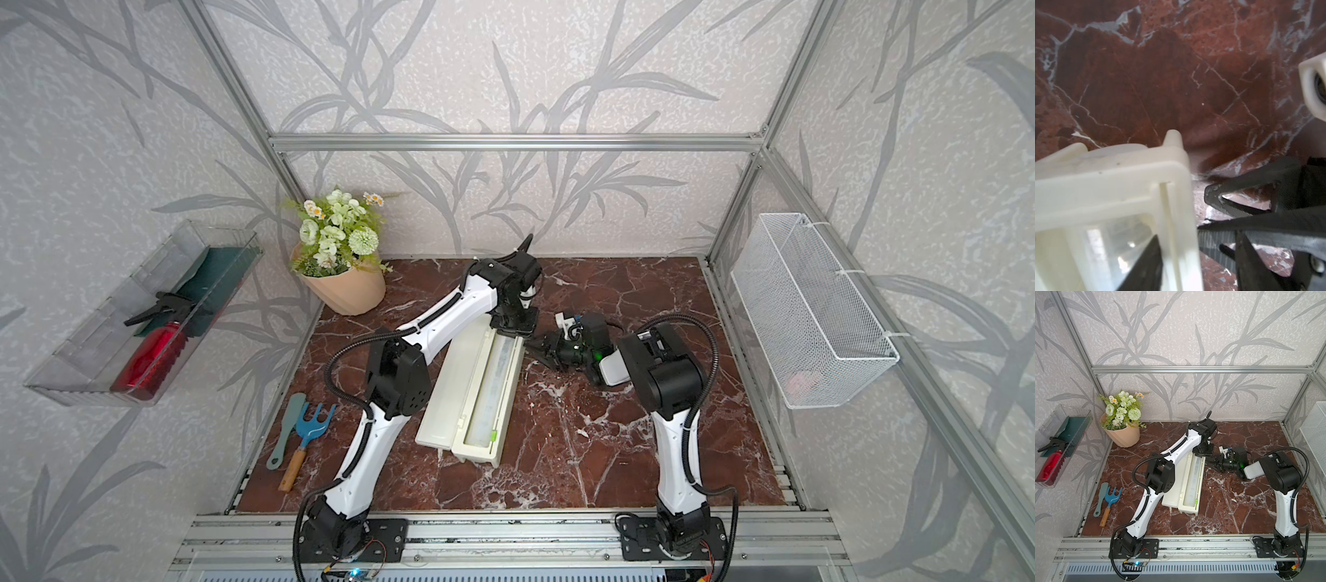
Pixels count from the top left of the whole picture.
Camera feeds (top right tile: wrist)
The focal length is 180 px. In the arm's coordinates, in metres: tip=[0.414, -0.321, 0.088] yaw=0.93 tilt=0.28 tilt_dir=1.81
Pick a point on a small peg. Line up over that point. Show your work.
Small peg: pixel (1174, 135)
Where the gripper would land: (1197, 232)
Gap right in the image: about -0.009 m
Gap up in the image: about 0.042 m
Image right, in the arm's axes = (cos(yaw), sin(yaw)) = (cos(0.93), sin(0.93)) = (0.598, 0.802)
Image up, in the arm's axes = (-sin(yaw), cos(yaw)) = (-0.802, 0.598)
Move = gap right * image right + gap up * image up = -0.009 * (0.598, 0.802) + 0.042 * (-0.802, 0.598) = (-0.039, 0.018) m
New position = tip + move = (0.414, -0.321) + (-0.039, 0.018) = (0.375, -0.303) m
Distance to move = sqrt((-0.039)^2 + 0.018^2) = 0.043 m
Already lined up (within 0.02 m)? 0.043 >= 0.02, so no
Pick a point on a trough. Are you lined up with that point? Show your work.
Trough: pixel (1071, 186)
Where the gripper would land: (1197, 232)
Gap right in the image: about -0.053 m
Gap up in the image: about 0.039 m
Image right, in the arm's axes = (cos(yaw), sin(yaw)) = (cos(0.93), sin(0.93)) = (0.598, 0.802)
Image up, in the arm's axes = (-sin(yaw), cos(yaw)) = (-0.802, 0.598)
Move = gap right * image right + gap up * image up = -0.053 * (0.598, 0.802) + 0.039 * (-0.802, 0.598) = (-0.063, -0.019) m
New position = tip + move = (0.414, -0.321) + (-0.063, -0.019) = (0.351, -0.340) m
Distance to move = sqrt((-0.063)^2 + (-0.019)^2) = 0.066 m
Lined up (within 0.02 m)? 0.066 >= 0.02, so no
